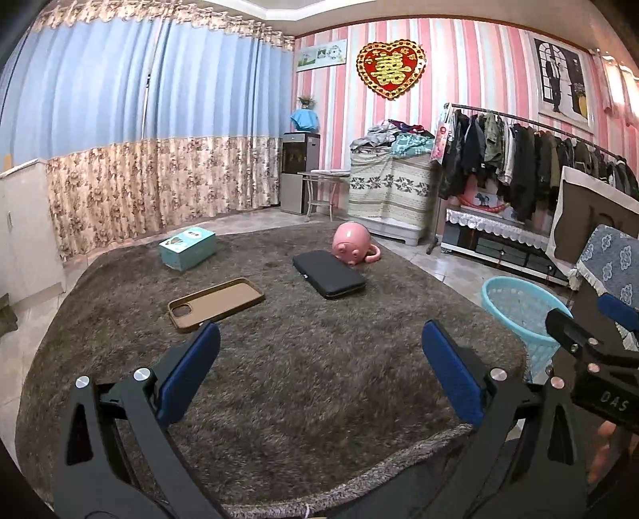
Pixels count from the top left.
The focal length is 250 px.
Between the pink pig-shaped mug at pixel (354, 244) and the teal box at pixel (189, 248), what's the distance? Measure in metres. -> 0.32 m.
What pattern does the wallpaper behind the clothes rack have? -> Pink and white vertical stripes
closer to camera: the brown phone case at pixel (216, 304) or the surface at (270, 155)? -> The brown phone case at pixel (216, 304).
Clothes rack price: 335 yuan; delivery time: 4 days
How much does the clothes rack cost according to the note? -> The clothes rack costs 335 yuan.
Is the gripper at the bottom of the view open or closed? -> The gripper is open, with its two blue-padded fingers spread apart.
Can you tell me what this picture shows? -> A robot gripper faces a dark, furry-covered surface holding a teal box, a brown phone case, a black case and a pink pig-shaped item, in a room with curtains, a clothes rack and a red heart decoration.
Tell me the distance from the viewpoint to the pink pig-shaped mug at pixel (354, 244). Measure in metres. -> 0.48 m.
